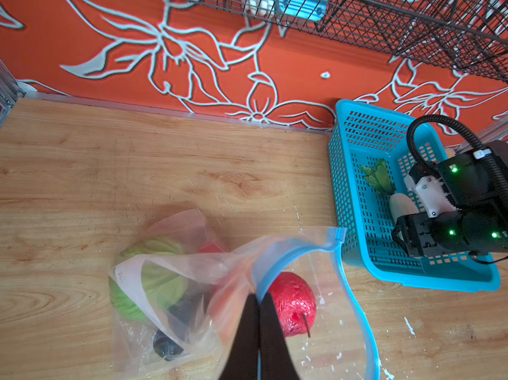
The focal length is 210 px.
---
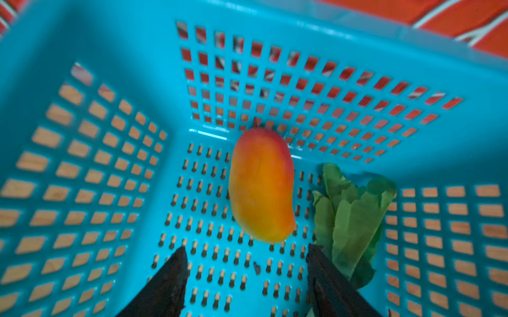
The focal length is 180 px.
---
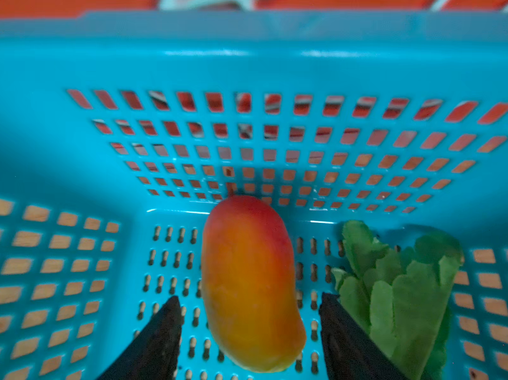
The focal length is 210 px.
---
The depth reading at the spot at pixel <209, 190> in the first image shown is 42.2 centimeters.
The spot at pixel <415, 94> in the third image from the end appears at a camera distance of 50.4 centimeters.
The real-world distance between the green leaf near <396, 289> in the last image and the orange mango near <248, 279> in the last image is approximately 8.3 centimeters.
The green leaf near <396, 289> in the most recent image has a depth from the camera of 11.8 centimeters.
